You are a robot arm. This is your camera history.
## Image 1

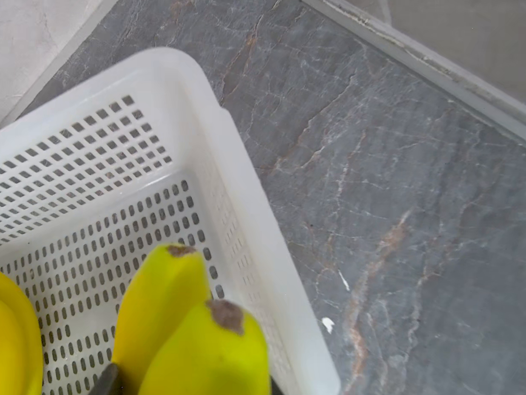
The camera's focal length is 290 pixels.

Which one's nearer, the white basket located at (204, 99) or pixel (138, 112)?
white basket located at (204, 99)
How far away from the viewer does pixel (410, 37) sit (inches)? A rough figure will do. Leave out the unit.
12
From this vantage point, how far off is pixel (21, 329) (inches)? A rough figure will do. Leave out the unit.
7
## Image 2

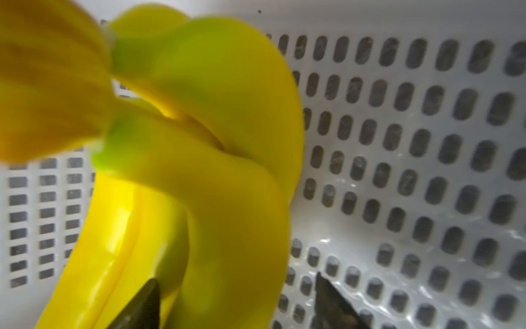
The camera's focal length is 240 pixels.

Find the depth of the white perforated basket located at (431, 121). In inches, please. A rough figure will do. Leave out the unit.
4
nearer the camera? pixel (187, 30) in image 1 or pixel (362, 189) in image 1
pixel (362, 189) in image 1
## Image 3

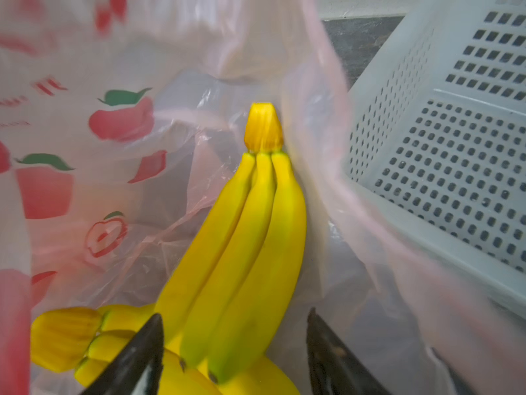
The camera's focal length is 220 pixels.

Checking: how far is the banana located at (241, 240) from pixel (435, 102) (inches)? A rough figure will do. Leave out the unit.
11
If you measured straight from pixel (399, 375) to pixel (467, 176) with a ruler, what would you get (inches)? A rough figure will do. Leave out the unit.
8
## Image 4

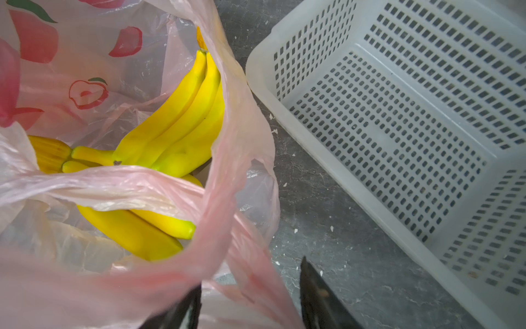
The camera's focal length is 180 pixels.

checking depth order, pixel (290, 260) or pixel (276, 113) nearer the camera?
pixel (276, 113)
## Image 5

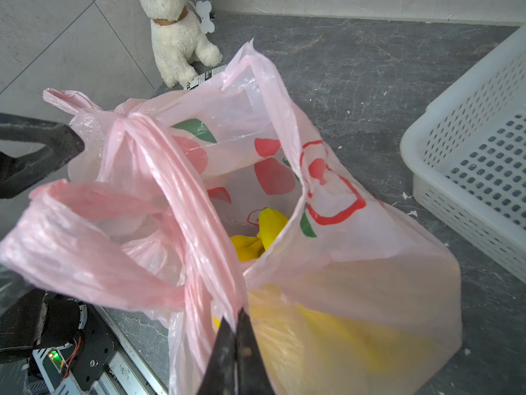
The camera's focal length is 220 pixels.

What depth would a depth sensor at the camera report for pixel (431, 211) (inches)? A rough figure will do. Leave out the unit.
12
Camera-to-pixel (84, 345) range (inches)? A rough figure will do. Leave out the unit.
12
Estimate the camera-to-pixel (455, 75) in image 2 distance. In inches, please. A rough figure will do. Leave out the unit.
4
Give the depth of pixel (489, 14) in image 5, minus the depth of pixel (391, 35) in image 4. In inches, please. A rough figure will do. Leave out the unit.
6
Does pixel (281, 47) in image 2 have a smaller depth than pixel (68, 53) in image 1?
Yep
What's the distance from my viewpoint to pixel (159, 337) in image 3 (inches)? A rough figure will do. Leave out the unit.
3
